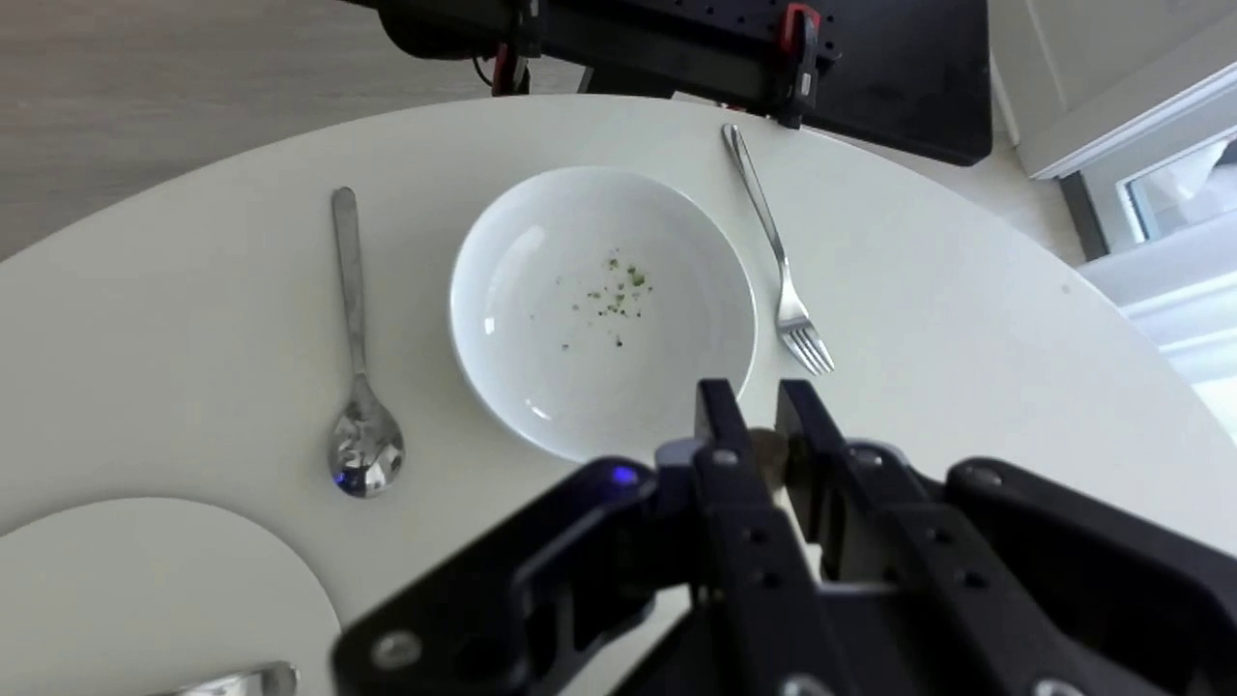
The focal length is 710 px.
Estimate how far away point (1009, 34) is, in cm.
171.7
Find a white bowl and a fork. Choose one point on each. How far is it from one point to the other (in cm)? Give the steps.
White bowl: at (603, 305), depth ≈ 44.9 cm
Fork: at (796, 330), depth ≈ 48.9 cm
Offset in the image plane ≈ 13.3 cm
Depth offset = 48.9 − 44.9 = 4.0 cm
Total distance = √(offset in the image plane² + depth offset²) = √(13.3² + 4.0²) = 13.9 cm
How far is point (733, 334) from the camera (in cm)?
42.9
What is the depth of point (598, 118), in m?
0.487
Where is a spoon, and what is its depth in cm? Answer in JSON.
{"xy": [367, 441], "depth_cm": 37.6}
